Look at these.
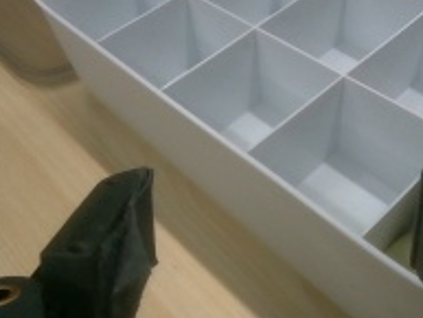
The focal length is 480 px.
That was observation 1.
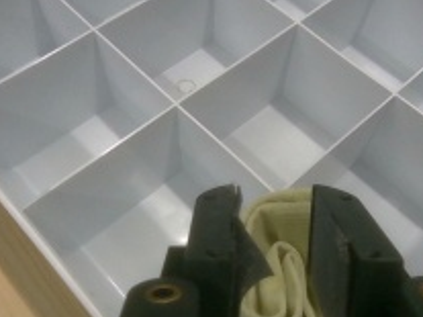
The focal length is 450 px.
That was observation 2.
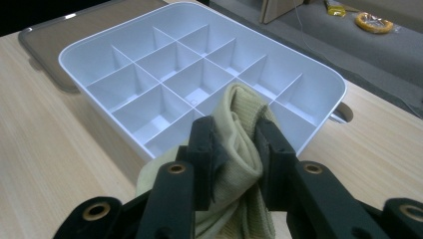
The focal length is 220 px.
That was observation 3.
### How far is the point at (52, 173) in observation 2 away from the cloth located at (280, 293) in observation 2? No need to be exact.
approx. 15 cm

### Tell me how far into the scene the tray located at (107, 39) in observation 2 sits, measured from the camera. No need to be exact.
approx. 22 cm

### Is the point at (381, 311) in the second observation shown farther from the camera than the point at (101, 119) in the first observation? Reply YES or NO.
NO

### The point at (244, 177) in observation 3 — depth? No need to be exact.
approx. 8 cm

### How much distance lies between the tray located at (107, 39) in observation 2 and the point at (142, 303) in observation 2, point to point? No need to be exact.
approx. 18 cm

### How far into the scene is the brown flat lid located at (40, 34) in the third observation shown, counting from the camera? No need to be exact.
approx. 43 cm

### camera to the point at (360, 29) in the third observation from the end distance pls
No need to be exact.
approx. 31 cm

